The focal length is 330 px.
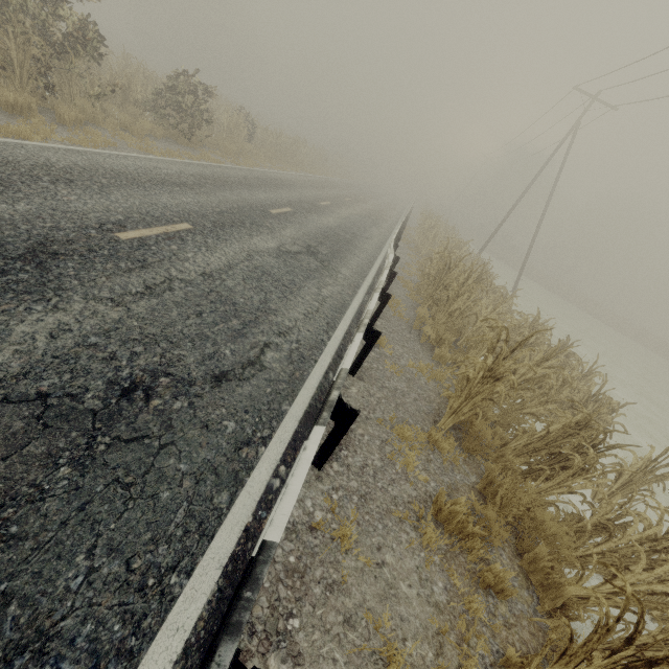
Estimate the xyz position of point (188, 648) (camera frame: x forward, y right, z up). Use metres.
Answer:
(1.98, -0.87, -1.86)

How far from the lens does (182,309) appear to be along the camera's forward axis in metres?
4.38

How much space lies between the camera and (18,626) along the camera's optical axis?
5.63 feet

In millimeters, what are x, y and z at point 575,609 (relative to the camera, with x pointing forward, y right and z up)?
(3512, 2530, -2892)

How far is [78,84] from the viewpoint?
10.3m

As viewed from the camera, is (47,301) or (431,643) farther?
(47,301)

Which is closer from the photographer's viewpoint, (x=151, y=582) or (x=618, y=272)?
(x=151, y=582)

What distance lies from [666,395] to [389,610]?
28781mm

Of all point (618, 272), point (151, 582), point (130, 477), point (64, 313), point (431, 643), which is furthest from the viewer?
point (618, 272)

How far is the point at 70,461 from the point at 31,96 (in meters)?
11.5

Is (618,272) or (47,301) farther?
(618,272)

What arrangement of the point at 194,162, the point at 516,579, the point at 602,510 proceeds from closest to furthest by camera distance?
the point at 516,579 < the point at 602,510 < the point at 194,162

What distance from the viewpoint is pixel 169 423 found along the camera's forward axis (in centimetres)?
302

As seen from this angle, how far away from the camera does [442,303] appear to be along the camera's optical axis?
8391 mm

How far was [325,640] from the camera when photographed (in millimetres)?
2434

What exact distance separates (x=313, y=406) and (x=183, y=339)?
176 cm

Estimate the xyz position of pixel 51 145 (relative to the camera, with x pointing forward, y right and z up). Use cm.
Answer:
(705, -596, 398)

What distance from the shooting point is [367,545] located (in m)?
3.18
